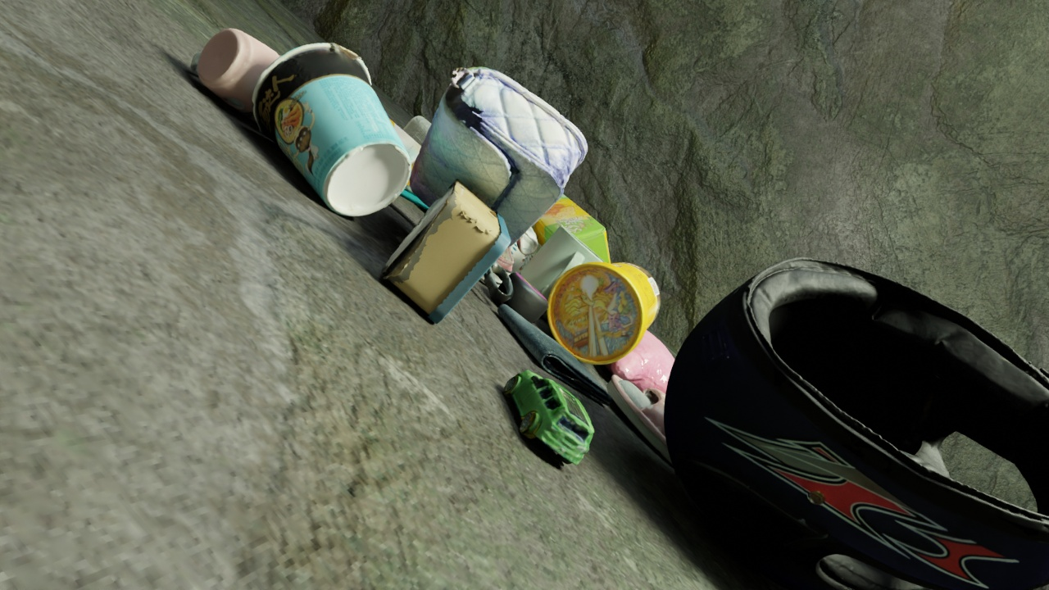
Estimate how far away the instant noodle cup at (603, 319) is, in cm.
90.4
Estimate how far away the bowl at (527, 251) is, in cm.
111.4
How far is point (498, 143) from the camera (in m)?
0.671
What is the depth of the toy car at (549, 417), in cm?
50.8
